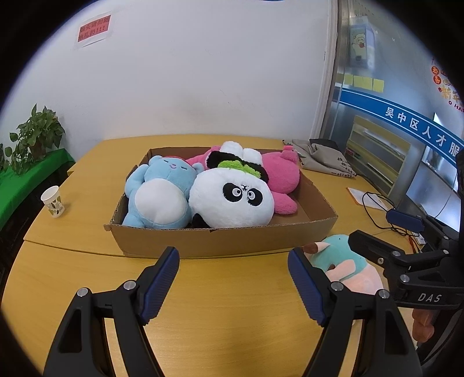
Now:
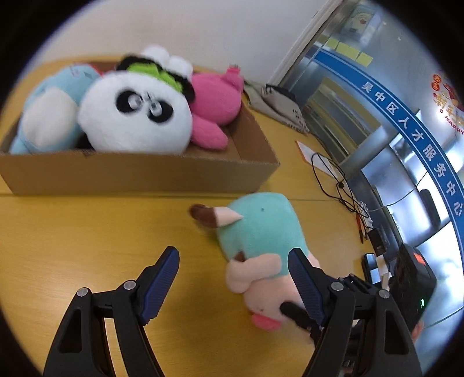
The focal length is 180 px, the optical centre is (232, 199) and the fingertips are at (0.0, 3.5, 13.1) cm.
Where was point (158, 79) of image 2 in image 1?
[244, 171]
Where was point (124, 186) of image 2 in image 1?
[233, 249]
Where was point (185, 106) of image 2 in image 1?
[267, 189]
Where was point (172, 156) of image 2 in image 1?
[268, 226]
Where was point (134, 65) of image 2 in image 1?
[223, 162]
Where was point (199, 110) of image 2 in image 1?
[272, 186]
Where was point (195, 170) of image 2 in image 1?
[283, 233]
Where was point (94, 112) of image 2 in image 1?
[208, 201]
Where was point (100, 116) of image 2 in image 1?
[214, 204]
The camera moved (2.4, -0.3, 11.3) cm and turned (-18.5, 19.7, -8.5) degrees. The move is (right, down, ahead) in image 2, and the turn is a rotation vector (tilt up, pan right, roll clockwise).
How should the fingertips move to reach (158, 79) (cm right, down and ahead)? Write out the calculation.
Match in image 1: (244, 171)
Lens distortion: too large to triangulate
Depth by eye ≈ 18.0 cm
Right of the camera ≈ -9.6 cm
Down from the camera ≈ -15.6 cm
From the fingertips = (right, down, depth) − fingertips = (-9.6, -15.6, 18.0) − (0.0, 3.5, 13.1) = (-9.6, -19.1, 4.9) cm
Between the fingers? no
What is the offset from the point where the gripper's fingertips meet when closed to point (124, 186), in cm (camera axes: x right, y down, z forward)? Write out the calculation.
Match in image 1: (233, 249)
Lens distortion: too large to triangulate
Depth by eye ≈ 19.9 cm
Right of the camera ≈ -13.9 cm
Down from the camera ≈ -1.7 cm
From the fingertips = (right, down, depth) − fingertips = (-13.9, -1.7, 19.9) − (0.0, 3.5, 13.1) = (-13.9, -5.2, 6.8) cm
Between the fingers? no
